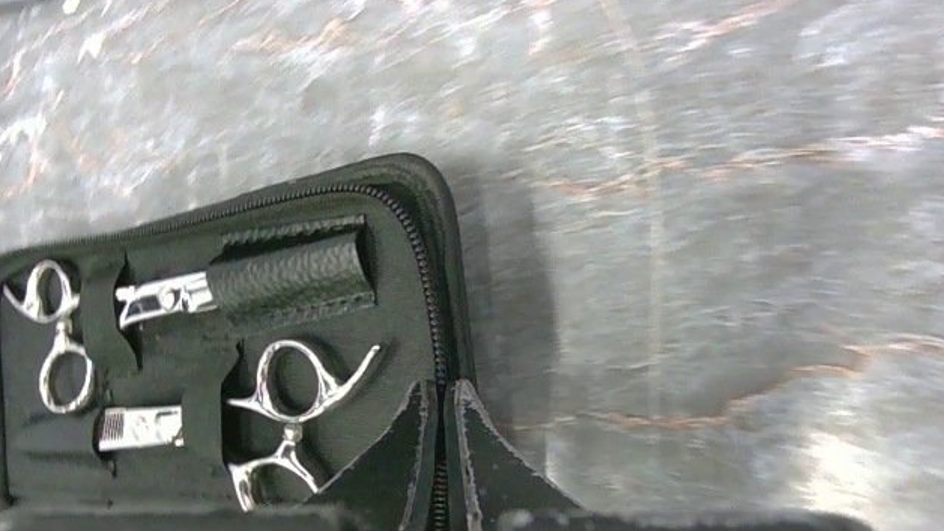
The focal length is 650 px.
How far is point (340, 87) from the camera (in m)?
0.205
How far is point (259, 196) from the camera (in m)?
0.184
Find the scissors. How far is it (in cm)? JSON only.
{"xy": [29, 306], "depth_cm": 24.0}
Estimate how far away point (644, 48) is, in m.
0.165
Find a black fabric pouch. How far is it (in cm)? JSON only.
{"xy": [322, 256], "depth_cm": 16.7}
